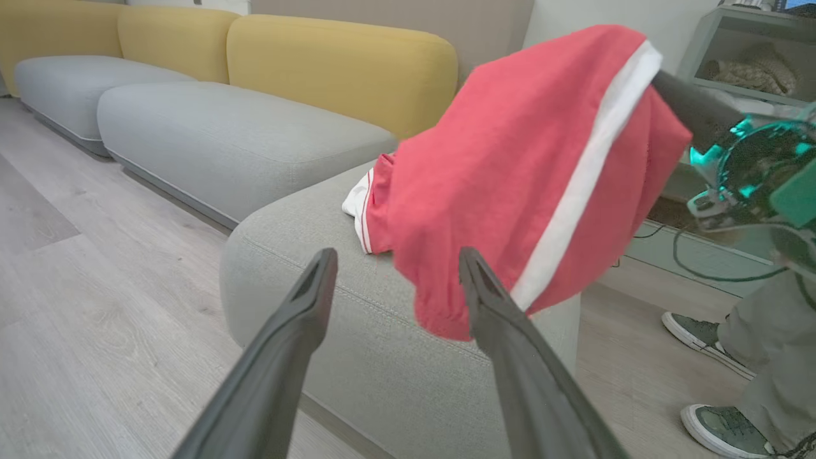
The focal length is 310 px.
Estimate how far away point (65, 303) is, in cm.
71.1
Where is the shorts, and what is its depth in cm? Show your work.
Location: (510, 173)
Edges: (410, 280), (654, 73)
Apparent size = √((654 − 410)² + (280 − 73)²) = 320 px
Physical size ≈ 16.4 cm
Distance from the camera = focal length × physical size ÷ apparent size = 310 × 16.4 ÷ 320 = 15.9 cm
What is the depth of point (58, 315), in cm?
67.6
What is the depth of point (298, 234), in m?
0.484
